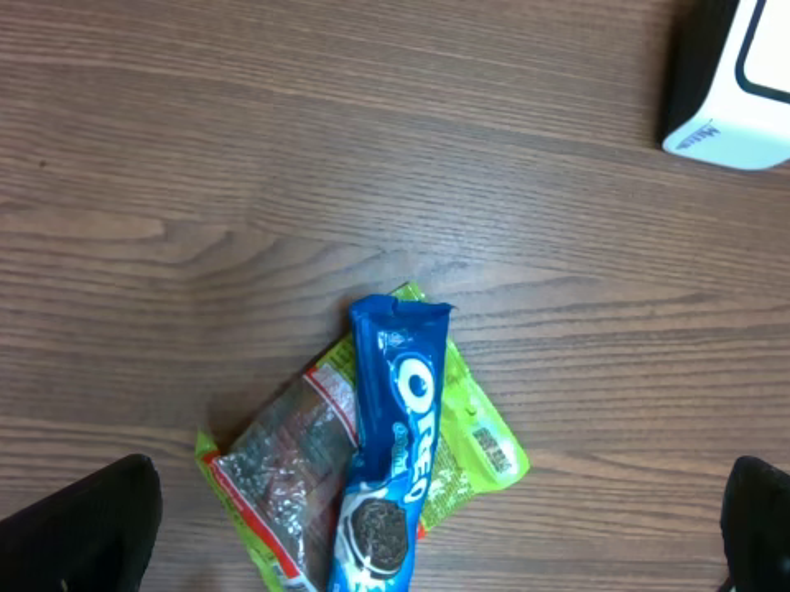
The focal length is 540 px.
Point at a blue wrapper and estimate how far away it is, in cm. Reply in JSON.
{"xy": [400, 328], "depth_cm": 28.7}
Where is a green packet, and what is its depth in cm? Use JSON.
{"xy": [275, 477], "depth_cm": 29.3}
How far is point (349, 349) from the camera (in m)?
0.312
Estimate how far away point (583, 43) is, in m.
0.370
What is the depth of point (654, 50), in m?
0.381
